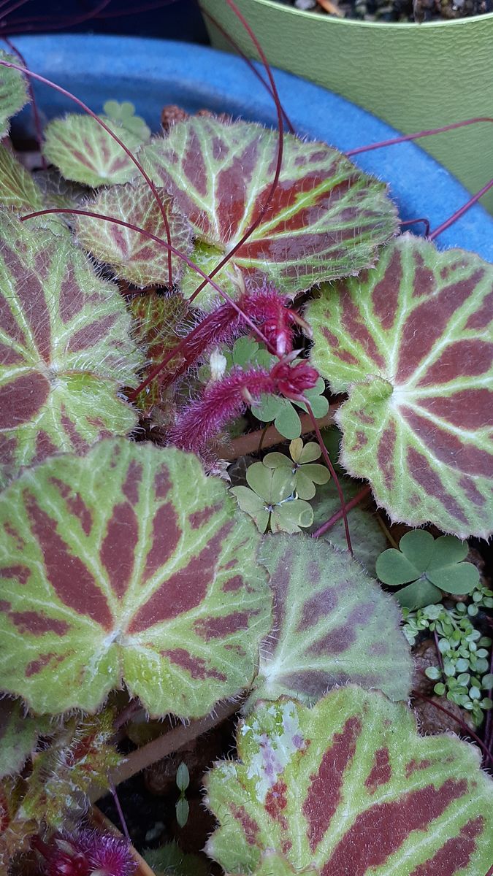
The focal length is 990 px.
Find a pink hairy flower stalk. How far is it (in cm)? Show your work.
Pixel: (237, 400)
Opposite edges: (169, 437), (307, 363)
Apparent span = √((307 - 169)² + (437 - 363)²) = 157 px
Physical span ≈ 3.1 cm
Depth = focal length · physical span / apparent span = 990 · 3.1 / 157 = 19.5 cm
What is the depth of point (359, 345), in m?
0.238
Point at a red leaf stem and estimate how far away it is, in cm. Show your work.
Pixel: (340, 512)
Opposite edges: (312, 538), (370, 487)
Apparent span = √((370 - 312)² + (538 - 487)²) = 77 px
Physical span ≈ 1.9 cm
Depth = focal length · physical span / apparent span = 990 · 1.9 / 77 = 24.4 cm
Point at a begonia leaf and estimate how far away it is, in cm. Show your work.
Pixel: (295, 216)
Opposite edges: (142, 155), (379, 244)
Apparent span = √((379 - 142)² + (244 - 155)²) = 253 px
Physical span ≈ 6.1 cm
Depth = focal length · physical span / apparent span = 990 · 6.1 / 253 = 23.9 cm
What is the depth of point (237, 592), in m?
0.192
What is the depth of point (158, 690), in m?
0.188
